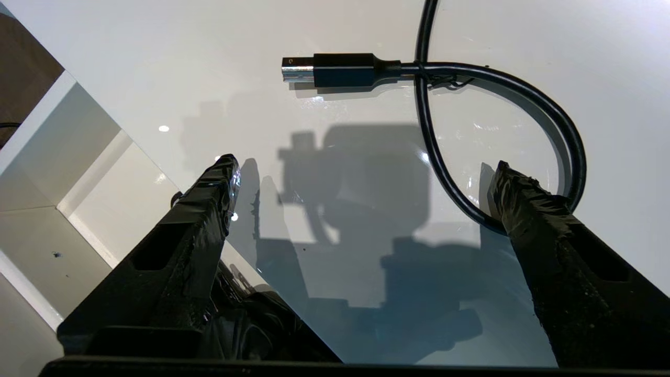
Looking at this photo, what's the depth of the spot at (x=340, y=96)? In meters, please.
Approximately 0.142 meters
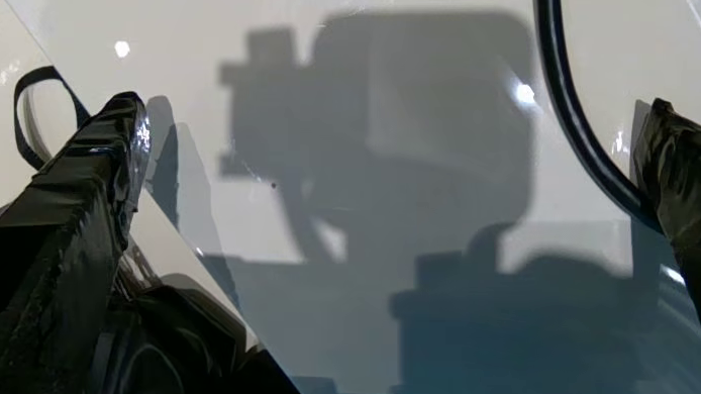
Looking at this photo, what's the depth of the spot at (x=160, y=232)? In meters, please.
Approximately 0.274 meters
